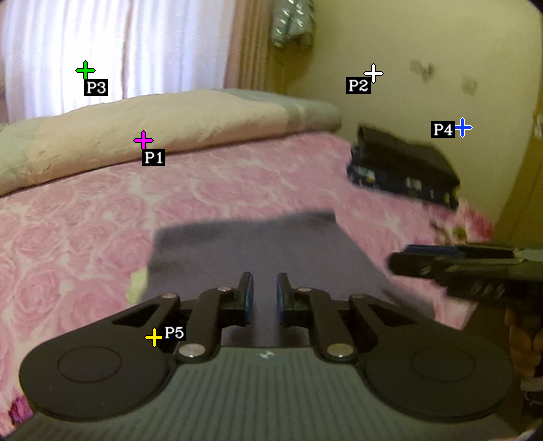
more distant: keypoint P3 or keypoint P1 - keypoint P3
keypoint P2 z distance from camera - 60 in
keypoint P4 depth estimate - 45 in
